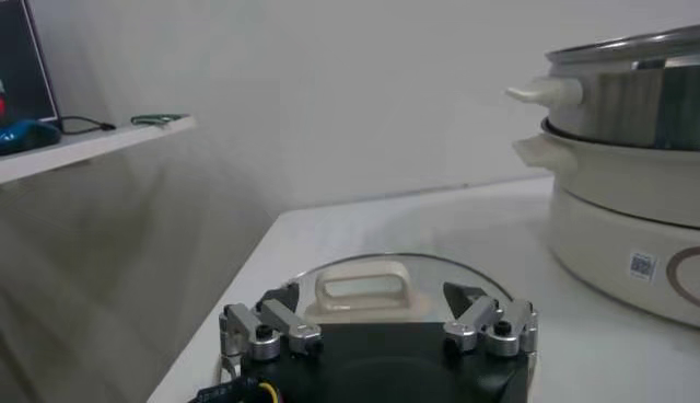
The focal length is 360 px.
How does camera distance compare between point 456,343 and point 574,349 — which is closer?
point 456,343

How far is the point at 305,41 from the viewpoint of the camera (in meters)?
0.620

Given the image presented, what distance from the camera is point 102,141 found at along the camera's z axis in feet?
1.294

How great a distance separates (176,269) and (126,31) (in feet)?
1.605

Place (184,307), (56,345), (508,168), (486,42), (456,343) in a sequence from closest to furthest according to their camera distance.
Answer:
(456,343) → (486,42) → (508,168) → (184,307) → (56,345)

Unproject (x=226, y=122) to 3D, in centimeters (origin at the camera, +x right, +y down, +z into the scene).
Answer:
(-24.1, -15.7, 68.2)

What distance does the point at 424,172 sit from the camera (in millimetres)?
679

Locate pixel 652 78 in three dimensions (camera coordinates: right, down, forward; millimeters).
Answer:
(207, -88, 247)

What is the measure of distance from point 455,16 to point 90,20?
2.121 feet

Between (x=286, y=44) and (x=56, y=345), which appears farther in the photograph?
(x=56, y=345)

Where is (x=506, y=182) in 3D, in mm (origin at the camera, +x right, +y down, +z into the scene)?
(284, -42, 663)

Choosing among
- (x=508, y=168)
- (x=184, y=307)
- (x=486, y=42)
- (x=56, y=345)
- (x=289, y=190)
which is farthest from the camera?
(x=56, y=345)

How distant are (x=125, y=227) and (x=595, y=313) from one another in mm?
856

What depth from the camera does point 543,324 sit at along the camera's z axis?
0.319 metres

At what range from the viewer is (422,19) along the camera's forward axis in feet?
1.935

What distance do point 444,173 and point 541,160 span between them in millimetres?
333

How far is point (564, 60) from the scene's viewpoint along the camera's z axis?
319mm

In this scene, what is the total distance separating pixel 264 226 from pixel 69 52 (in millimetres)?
485

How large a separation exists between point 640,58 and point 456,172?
42.5 cm

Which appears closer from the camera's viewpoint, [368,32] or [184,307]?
[368,32]

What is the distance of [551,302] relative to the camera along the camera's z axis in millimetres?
343

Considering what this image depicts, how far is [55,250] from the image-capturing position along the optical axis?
0.821m

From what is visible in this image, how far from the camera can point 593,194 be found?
313 millimetres
